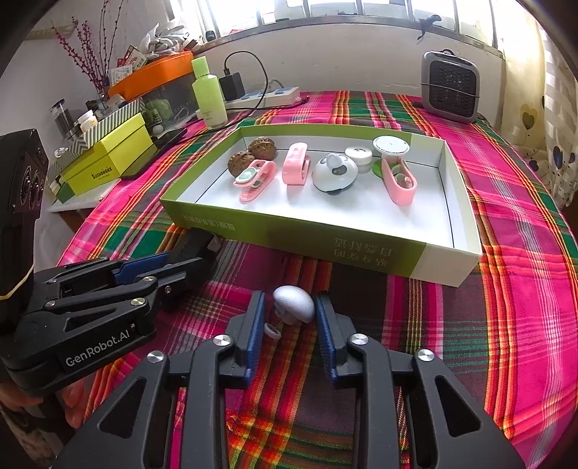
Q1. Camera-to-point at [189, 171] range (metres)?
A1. Approximately 0.20 meters

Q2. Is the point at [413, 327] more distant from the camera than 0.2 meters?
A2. No

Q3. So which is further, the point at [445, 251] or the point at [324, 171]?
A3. The point at [324, 171]

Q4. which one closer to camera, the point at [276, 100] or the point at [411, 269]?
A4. The point at [411, 269]

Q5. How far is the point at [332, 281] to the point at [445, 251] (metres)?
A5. Approximately 0.07 meters

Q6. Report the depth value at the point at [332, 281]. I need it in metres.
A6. Approximately 0.14 meters

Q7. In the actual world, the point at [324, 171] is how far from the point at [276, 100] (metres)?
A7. Approximately 0.32 meters

